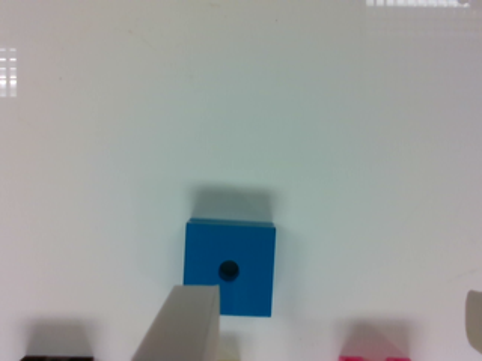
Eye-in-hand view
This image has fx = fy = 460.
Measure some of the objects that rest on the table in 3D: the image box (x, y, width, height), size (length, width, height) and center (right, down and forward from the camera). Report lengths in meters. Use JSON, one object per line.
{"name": "blue square block", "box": [184, 218, 92, 99], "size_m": [0.073, 0.068, 0.028], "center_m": [-0.009, 0.067, 0.369]}

